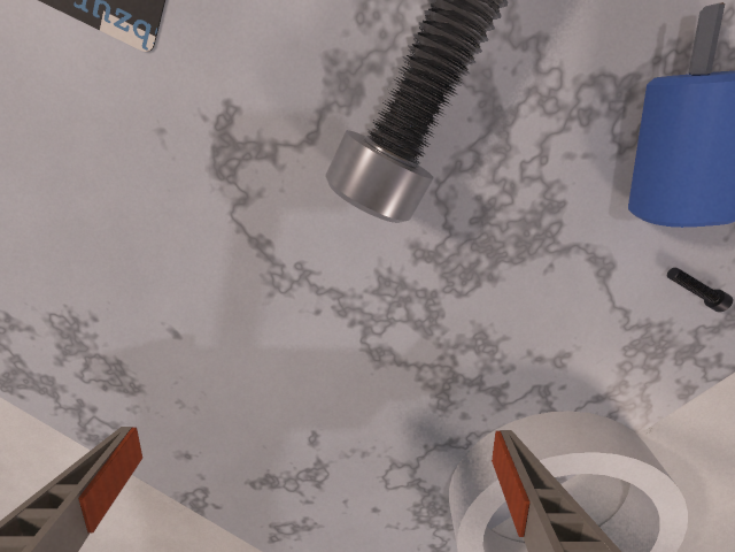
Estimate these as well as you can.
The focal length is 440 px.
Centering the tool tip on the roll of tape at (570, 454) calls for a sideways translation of 9 centimeters right.
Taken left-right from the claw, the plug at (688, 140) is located 10 centimeters right.
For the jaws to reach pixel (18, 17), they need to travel 10 centimeters left, 11 centimeters up and 7 centimeters forward.
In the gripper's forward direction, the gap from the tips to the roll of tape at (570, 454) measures 5 centimeters.
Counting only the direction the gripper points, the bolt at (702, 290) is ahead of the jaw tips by 6 centimeters.
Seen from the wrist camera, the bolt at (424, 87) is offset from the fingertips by 3 centimeters right.
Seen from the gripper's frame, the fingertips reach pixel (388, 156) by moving 2 centimeters right, 7 centimeters up and 4 centimeters forward.
